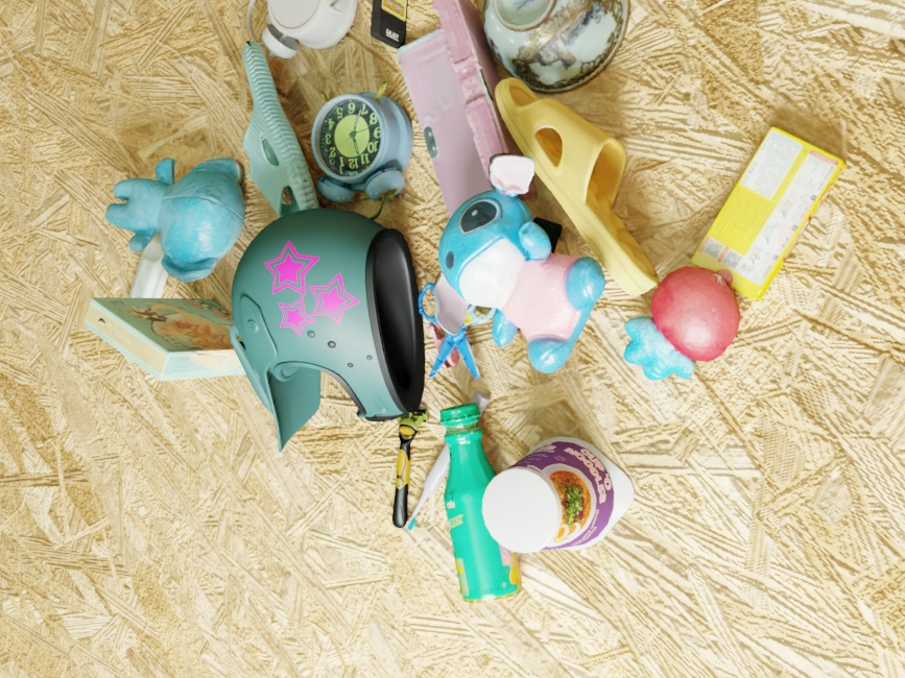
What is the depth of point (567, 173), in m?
0.931
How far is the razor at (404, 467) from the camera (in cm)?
111.8
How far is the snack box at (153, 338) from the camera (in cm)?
116.6
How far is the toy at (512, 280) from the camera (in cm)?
96.7
